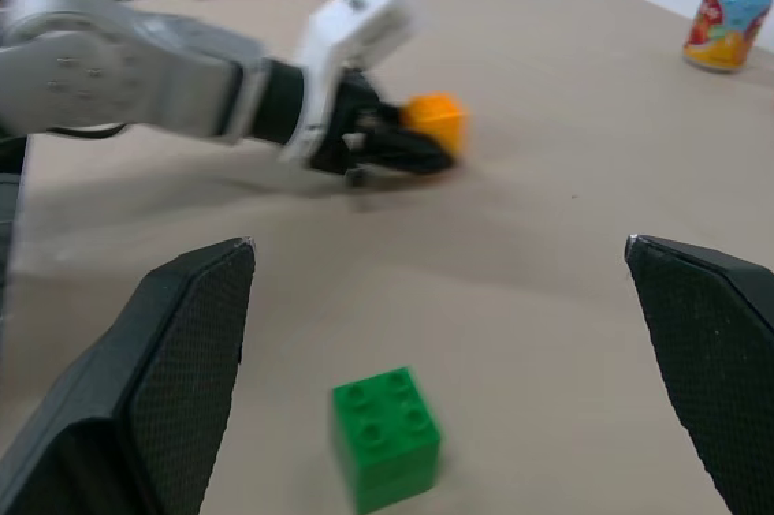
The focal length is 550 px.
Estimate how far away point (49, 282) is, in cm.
26.8
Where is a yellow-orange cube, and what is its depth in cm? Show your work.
Position in the image: (438, 116)
Edges: (410, 99), (464, 134)
Apparent size = √((464 − 410)² + (134 − 99)²) = 64 px
Real size ≈ 4.2 cm
Depth = focal length × real size / apparent size = 550 × 4.2 / 64 = 36.1 cm
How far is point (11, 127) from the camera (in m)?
0.242
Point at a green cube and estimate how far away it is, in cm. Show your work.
Position in the image: (383, 425)
Edges: (367, 379), (405, 497)
Apparent size = √((405 − 367)² + (497 − 379)²) = 124 px
Real size ≈ 4.4 cm
Depth = focal length × real size / apparent size = 550 × 4.4 / 124 = 19.5 cm
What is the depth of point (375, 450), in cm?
17.5
